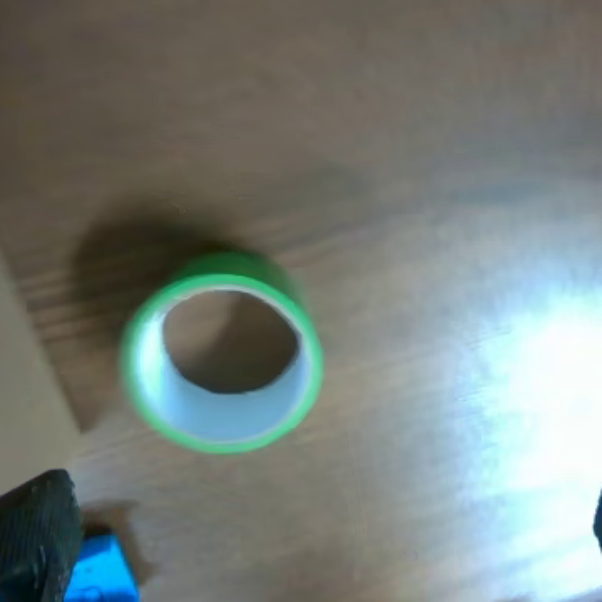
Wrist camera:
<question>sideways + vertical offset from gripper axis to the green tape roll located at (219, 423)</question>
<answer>65 millimeters to the left, 104 millimeters down</answer>
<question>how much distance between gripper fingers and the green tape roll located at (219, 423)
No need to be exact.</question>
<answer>198 millimeters</answer>
